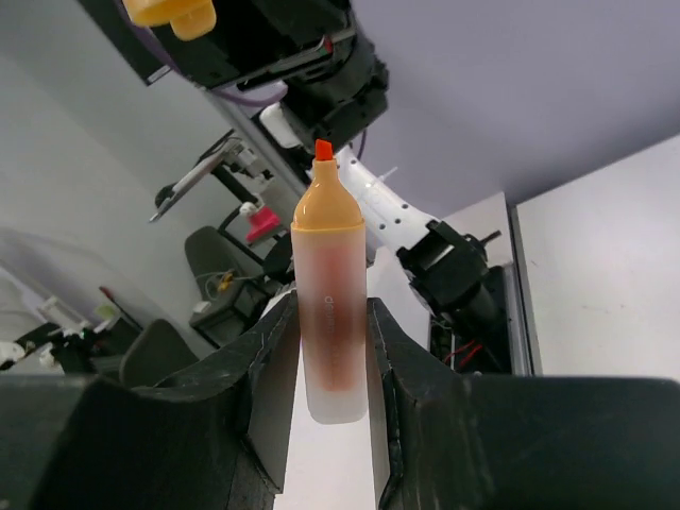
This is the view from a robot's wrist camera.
- Please compare point (168, 153) and point (317, 411) and say which is nearer to the camera.
A) point (168, 153) B) point (317, 411)
- B
- Please compare point (27, 88) and point (610, 252) and say which is nearer to the camera.
A) point (27, 88) B) point (610, 252)
- B
- Please compare point (376, 324) and point (497, 362) and say which is nearer to the camera.
A) point (376, 324) B) point (497, 362)
- A
- is point (422, 30) further away than 30 centimetres from cam
A) Yes B) No
- A
- Say how far point (610, 252) is from point (317, 411).
A) 46.3 centimetres B) 30.9 centimetres
- A
